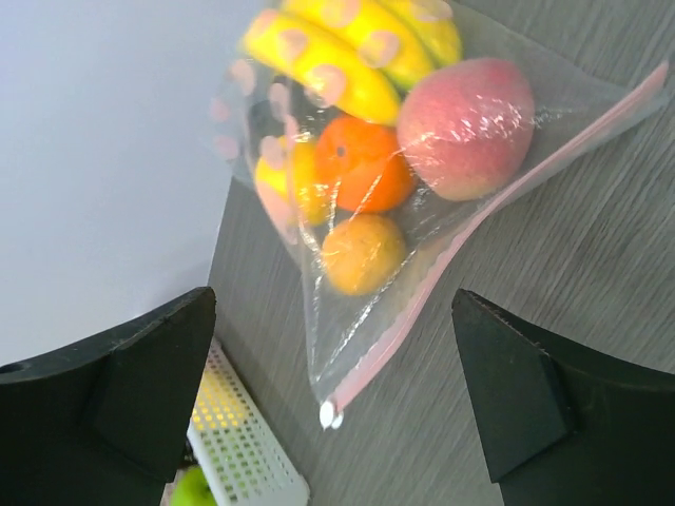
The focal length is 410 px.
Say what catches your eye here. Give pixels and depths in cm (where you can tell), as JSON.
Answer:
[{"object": "white slider", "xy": [330, 414]}, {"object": "banana", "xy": [338, 64], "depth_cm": 24.9}]

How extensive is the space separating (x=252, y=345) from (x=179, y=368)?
40.5 centimetres

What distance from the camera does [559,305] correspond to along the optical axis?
0.235 metres

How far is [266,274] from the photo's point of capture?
485 mm

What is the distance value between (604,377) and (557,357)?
14 millimetres

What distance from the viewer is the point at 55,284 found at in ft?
1.605

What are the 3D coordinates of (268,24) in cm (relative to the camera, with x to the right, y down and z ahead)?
(-4.7, -15.1, 27.2)

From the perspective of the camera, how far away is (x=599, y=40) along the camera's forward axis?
219mm

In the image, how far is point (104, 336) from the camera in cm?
9.8

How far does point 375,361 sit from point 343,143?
135 mm

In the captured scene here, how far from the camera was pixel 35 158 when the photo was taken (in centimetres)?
41.4

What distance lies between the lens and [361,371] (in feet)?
0.800

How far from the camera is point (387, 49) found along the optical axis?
0.804 feet

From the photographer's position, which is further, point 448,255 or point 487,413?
point 448,255

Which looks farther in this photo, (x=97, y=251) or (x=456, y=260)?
(x=97, y=251)

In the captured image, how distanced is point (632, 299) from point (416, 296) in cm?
10.9

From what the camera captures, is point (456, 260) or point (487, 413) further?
point (456, 260)

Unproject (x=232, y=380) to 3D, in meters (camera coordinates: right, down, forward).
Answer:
(-0.134, 0.160, 0.517)
